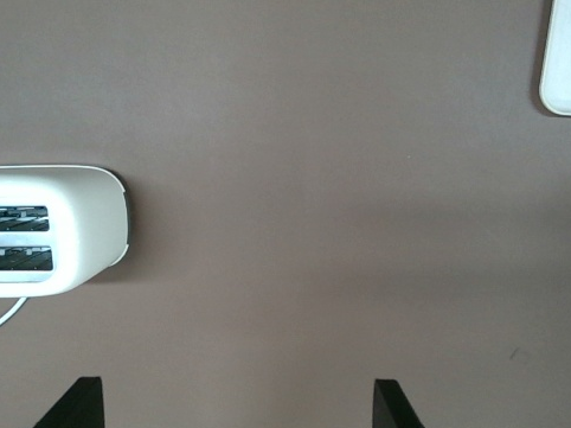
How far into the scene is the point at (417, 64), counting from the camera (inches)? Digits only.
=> 23.2
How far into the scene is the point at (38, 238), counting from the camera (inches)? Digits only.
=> 18.6
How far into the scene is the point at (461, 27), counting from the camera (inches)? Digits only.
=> 23.1
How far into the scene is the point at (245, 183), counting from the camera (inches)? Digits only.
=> 23.8
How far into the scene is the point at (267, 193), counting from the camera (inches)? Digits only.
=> 23.9
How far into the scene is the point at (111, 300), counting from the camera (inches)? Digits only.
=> 24.6
